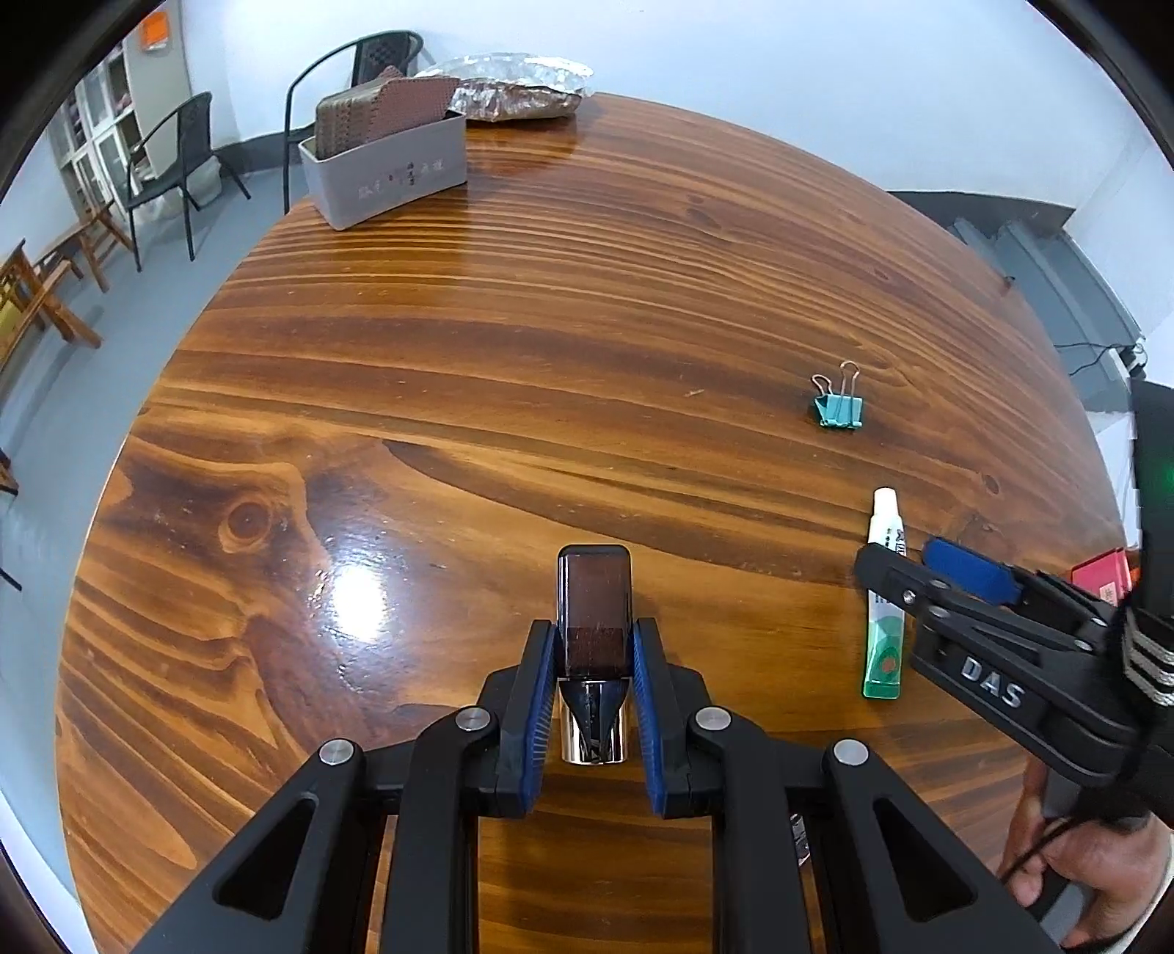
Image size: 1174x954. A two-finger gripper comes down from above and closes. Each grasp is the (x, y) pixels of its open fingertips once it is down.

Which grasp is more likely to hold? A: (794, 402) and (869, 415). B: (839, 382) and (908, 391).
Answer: A

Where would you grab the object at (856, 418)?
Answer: [[787, 412], [877, 415]]

